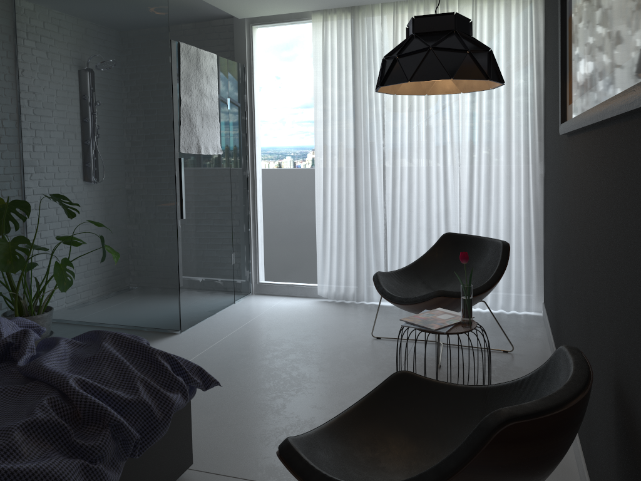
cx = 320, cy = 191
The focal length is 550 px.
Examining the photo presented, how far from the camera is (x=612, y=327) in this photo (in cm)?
153

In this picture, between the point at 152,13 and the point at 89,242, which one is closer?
the point at 152,13

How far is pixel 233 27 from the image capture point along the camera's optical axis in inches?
201

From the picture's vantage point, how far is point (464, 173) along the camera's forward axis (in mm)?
4413

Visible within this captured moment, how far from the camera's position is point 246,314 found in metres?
4.46

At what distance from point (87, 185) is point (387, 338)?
2.49 m

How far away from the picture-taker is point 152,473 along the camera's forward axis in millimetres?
1962

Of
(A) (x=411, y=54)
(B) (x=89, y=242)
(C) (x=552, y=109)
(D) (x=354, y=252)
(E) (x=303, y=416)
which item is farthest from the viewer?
(D) (x=354, y=252)

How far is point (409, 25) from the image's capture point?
2.66 m

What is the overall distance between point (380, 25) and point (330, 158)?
3.86 feet

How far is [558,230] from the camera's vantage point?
3084 mm

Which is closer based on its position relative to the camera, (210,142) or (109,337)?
(109,337)

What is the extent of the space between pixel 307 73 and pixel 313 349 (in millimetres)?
2437

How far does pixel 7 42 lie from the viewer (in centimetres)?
425

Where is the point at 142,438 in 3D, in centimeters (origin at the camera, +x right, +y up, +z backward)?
(-55, -76, -171)

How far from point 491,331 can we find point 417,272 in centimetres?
66

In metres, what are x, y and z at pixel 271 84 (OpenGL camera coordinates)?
(-0.45, 0.96, -5.01)

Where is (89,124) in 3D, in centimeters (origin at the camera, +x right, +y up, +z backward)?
(-173, 50, -414)

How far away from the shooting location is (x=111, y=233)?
4.14 m

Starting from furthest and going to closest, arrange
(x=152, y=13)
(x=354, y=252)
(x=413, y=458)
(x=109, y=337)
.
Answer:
(x=354, y=252)
(x=152, y=13)
(x=109, y=337)
(x=413, y=458)

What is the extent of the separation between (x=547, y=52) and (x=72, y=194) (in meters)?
3.66

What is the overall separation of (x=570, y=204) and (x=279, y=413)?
5.59 ft

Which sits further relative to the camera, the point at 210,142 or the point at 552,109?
the point at 210,142
